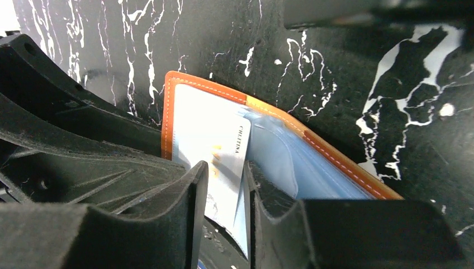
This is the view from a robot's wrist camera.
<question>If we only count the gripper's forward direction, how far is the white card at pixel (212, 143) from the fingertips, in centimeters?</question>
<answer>Around 1.4 centimeters to go.</answer>
